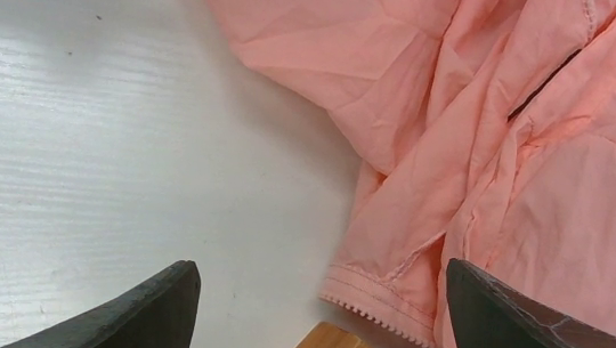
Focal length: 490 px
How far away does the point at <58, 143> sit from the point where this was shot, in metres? Roughly 0.215 metres.
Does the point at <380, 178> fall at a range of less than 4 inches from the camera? No.
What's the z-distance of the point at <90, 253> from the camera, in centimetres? Roughly 21.3 centimetres.
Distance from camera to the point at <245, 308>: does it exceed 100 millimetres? Yes.
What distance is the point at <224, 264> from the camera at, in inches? Roughly 9.1 inches.
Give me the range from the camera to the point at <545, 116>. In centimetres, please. Roughly 19.7 centimetres.
